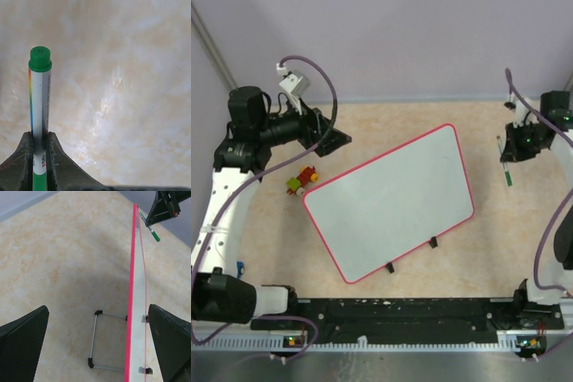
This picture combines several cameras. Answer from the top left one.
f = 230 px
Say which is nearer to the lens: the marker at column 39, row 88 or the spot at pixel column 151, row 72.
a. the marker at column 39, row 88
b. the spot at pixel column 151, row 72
a.
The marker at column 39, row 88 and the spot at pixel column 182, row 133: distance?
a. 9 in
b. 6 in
a.
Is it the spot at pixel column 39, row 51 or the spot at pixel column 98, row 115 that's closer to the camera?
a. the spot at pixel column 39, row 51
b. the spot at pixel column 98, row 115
a.
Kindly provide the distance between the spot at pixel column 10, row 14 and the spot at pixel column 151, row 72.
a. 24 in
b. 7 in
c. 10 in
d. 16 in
b.
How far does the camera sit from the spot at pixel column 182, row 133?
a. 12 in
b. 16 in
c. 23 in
a.
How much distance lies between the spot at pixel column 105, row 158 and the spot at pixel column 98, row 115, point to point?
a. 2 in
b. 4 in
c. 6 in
a.
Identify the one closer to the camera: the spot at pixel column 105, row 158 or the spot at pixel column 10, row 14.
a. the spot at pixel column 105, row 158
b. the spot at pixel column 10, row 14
b.
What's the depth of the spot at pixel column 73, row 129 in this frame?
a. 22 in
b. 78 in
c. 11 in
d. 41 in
c.
